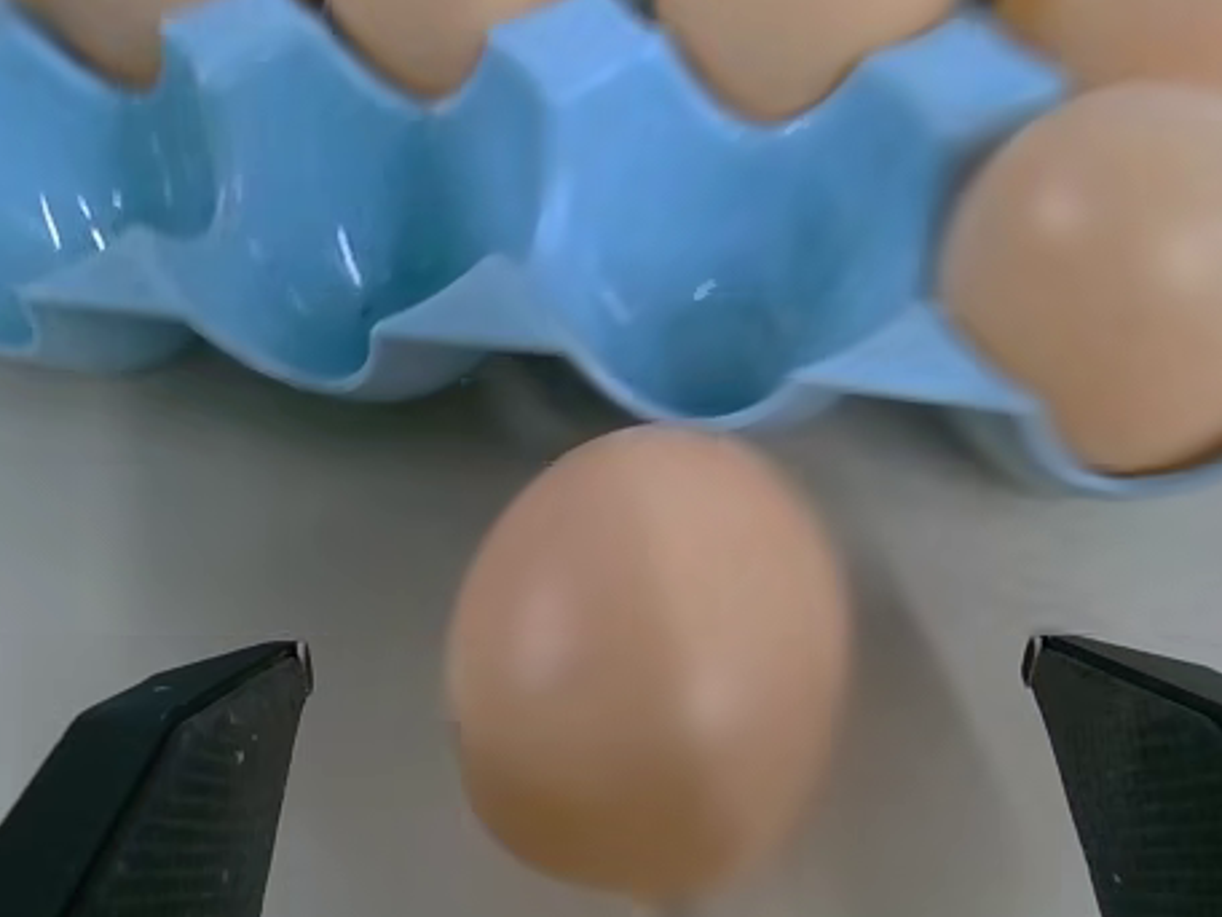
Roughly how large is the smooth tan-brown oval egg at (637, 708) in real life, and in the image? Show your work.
Actual span ≈ 4.3 cm
Opposite edges: (596, 887), (700, 435)
Span in pixels = √((700 - 596)² + (887 - 435)²) = 464 px
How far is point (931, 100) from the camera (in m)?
0.12
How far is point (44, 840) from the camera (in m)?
0.06
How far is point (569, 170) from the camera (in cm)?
12.8
